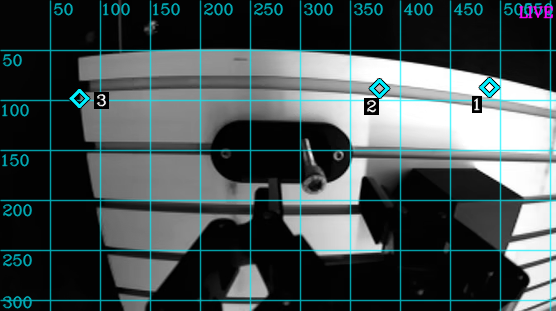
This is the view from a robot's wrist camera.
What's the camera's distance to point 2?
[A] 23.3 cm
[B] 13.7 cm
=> A
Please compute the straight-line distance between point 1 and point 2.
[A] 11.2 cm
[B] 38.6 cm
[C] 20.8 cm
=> A
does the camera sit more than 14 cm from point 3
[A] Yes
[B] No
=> A
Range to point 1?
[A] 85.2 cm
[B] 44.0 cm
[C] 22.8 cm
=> C
